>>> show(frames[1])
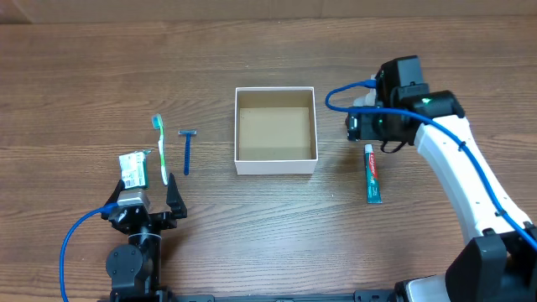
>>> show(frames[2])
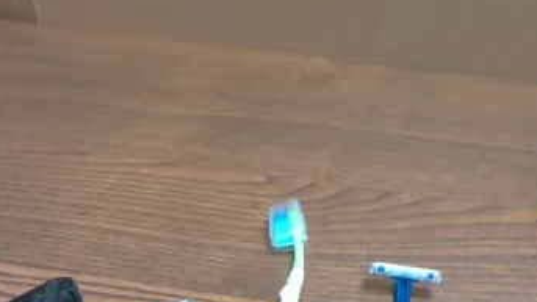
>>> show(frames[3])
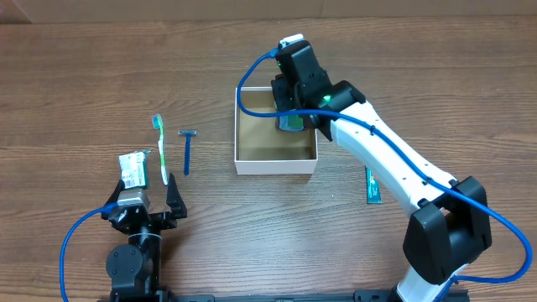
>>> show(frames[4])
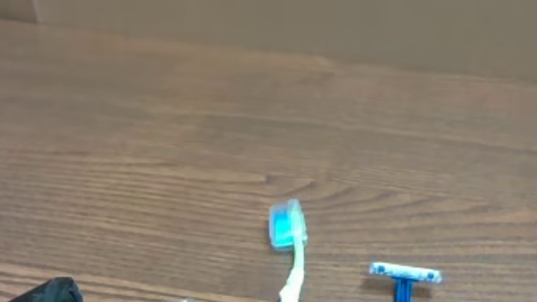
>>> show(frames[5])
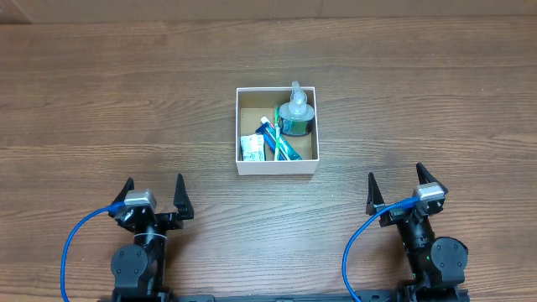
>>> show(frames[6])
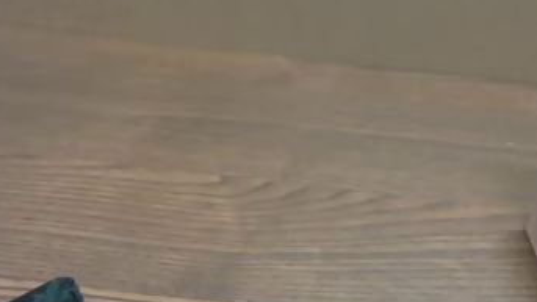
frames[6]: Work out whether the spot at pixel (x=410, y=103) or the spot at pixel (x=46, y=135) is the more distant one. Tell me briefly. I'd go with the spot at pixel (x=410, y=103).
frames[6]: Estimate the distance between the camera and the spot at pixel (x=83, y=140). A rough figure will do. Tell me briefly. About 451 millimeters from the camera.
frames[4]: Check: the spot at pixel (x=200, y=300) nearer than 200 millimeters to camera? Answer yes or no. no
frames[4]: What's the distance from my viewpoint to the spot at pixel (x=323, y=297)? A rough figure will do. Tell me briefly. Maybe 310 millimeters.
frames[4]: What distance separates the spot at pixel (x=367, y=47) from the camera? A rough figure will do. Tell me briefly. I'd say 592 millimeters.
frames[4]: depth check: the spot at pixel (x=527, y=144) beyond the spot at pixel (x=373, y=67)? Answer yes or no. no
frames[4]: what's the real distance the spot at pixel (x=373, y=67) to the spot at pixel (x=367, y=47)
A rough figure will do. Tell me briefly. I get 26 millimeters.
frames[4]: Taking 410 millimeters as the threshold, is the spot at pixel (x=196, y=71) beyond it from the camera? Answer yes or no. yes
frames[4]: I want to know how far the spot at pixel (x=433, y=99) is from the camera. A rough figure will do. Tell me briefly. Roughly 527 millimeters from the viewpoint.
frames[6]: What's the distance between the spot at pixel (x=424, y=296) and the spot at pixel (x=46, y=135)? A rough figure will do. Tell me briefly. Around 333 millimeters.
